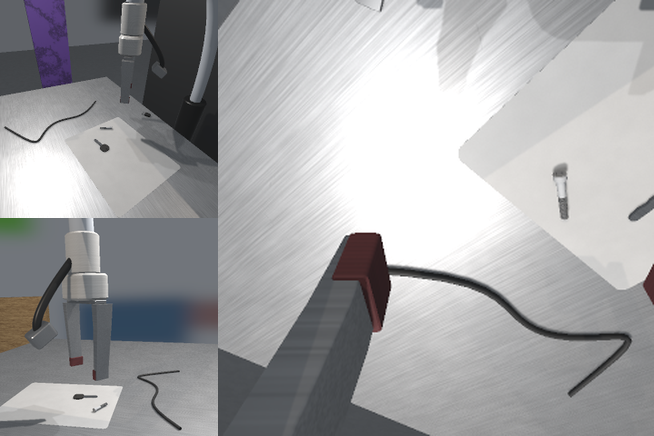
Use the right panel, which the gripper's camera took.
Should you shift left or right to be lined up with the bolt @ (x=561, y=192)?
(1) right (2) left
1

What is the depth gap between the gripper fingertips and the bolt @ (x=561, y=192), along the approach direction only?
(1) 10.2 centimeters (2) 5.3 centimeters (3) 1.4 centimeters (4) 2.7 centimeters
1

